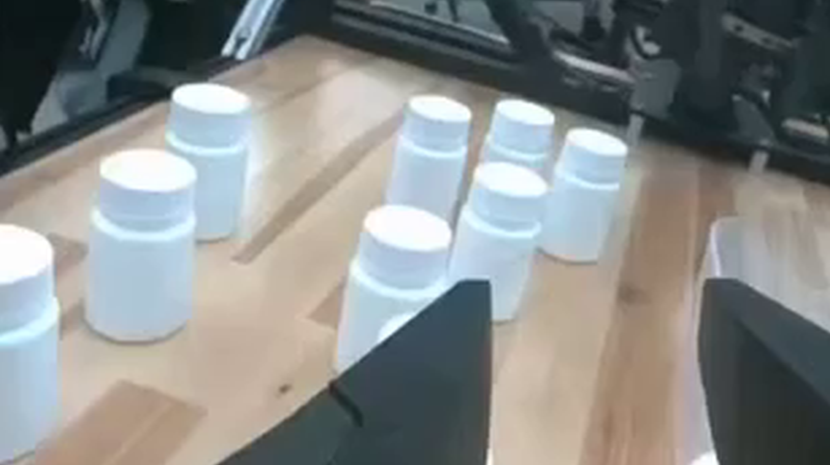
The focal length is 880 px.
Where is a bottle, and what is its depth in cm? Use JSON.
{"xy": [141, 220], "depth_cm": 33.6}
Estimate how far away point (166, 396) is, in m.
0.333
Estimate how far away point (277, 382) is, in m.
0.355
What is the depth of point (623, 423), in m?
0.384
